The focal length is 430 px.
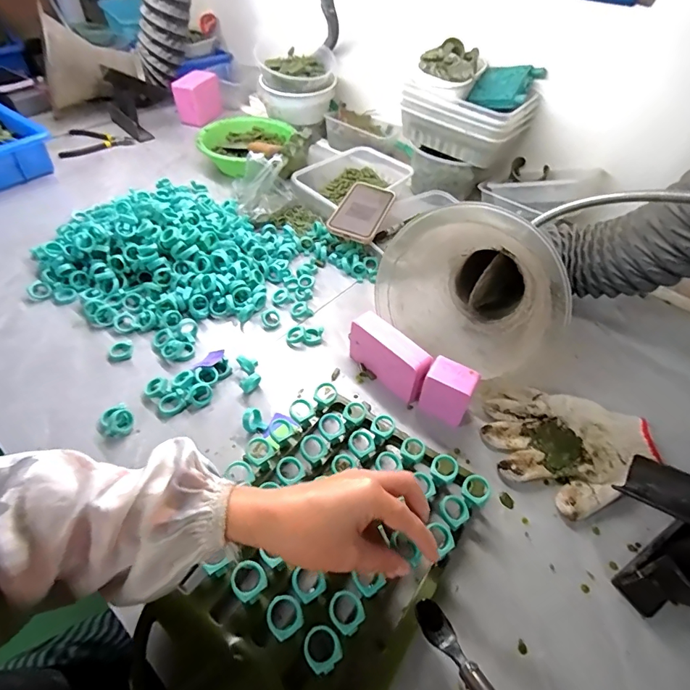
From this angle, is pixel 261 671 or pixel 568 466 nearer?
pixel 261 671

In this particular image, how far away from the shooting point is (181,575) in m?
0.297

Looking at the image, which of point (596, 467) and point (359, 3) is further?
point (359, 3)

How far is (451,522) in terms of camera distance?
0.406 metres

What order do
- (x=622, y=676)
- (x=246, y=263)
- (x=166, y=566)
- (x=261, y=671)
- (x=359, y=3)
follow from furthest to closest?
(x=359, y=3), (x=246, y=263), (x=622, y=676), (x=261, y=671), (x=166, y=566)

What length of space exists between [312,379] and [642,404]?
0.439m

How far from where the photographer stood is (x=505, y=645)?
0.371 m

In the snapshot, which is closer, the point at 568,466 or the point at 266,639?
the point at 266,639

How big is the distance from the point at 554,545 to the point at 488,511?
7.0 centimetres

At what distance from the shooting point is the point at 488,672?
0.354m

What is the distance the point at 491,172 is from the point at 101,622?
928 millimetres

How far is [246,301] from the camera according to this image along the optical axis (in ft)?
2.051

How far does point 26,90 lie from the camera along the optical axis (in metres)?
1.031

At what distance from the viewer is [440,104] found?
733 mm

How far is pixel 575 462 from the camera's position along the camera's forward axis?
47.9 cm

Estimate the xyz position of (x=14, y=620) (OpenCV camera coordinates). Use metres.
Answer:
(-0.235, 0.196, 0.303)

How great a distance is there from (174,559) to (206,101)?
3.495ft

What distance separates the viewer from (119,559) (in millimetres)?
288

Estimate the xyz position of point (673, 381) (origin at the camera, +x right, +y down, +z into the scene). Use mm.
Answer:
(468, 52, 607)

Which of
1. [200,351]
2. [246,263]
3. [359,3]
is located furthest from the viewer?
[359,3]

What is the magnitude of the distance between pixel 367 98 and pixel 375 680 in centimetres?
107.7

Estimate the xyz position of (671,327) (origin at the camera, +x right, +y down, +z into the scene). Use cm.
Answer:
(50.9, -2.7, 66.4)

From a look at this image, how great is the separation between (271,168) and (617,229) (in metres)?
0.533
